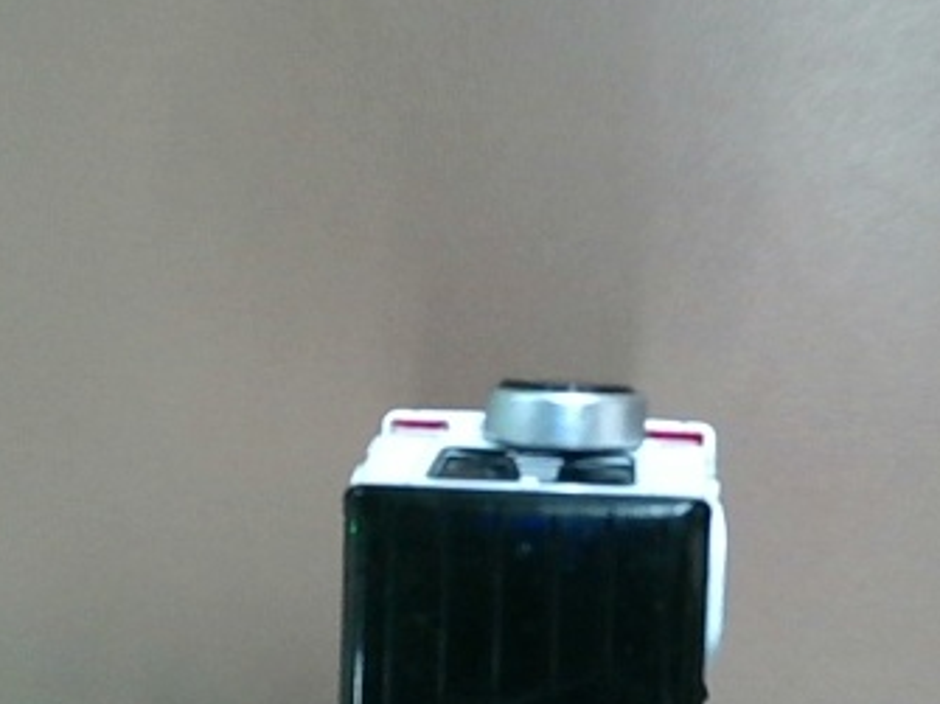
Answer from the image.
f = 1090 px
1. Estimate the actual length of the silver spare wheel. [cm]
1.9 centimeters.
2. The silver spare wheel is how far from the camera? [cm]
13.0 centimeters.
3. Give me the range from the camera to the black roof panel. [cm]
12.0 centimeters.
